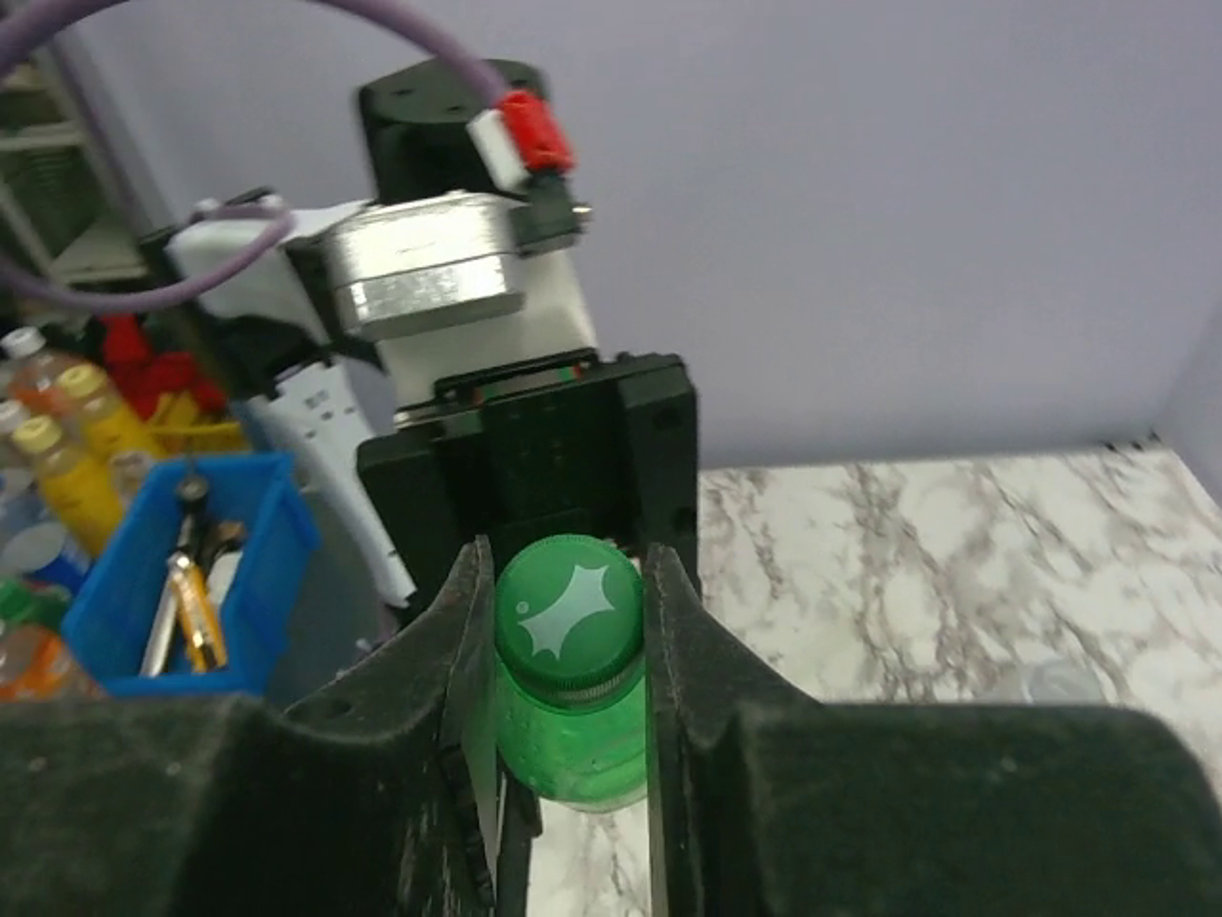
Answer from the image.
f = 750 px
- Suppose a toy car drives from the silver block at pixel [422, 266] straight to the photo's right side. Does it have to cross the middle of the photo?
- yes
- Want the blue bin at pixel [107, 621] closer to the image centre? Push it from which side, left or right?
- left
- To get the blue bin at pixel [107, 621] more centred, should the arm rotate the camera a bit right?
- no
